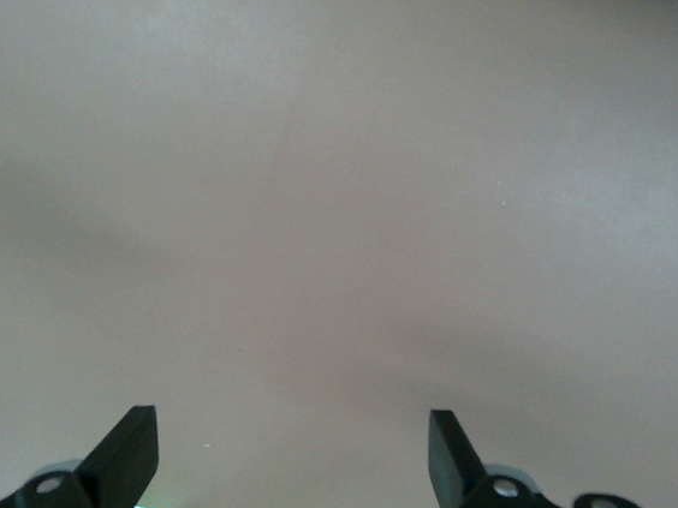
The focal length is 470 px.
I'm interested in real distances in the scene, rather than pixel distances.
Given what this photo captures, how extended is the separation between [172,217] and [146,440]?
440mm

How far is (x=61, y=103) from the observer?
1.727 ft

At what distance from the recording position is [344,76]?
20.06 inches

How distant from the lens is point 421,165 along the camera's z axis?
1.721 feet

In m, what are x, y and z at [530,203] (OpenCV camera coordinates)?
(0.216, -0.057, 0.528)

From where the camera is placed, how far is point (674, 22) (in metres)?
0.488

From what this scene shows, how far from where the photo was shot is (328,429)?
23.25 inches

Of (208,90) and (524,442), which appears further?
(524,442)

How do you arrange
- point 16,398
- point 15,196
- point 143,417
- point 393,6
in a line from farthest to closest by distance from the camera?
point 16,398
point 15,196
point 393,6
point 143,417

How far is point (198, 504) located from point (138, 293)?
0.301m

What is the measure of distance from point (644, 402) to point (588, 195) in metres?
0.265

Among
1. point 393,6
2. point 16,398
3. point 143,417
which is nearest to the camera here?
point 143,417

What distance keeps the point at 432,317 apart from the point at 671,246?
0.280 m

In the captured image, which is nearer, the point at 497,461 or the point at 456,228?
the point at 456,228

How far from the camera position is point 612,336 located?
0.553 meters

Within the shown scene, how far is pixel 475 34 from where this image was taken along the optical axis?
0.497 m

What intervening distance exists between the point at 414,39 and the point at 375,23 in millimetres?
45

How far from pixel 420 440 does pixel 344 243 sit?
26.9 cm

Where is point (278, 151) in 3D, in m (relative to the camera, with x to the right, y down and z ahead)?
(-0.069, -0.117, 0.528)

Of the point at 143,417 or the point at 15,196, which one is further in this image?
the point at 15,196

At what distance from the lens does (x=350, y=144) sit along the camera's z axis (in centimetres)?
52.3

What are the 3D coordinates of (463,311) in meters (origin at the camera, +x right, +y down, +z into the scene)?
(0.147, 0.068, 0.554)

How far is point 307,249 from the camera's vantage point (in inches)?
21.57
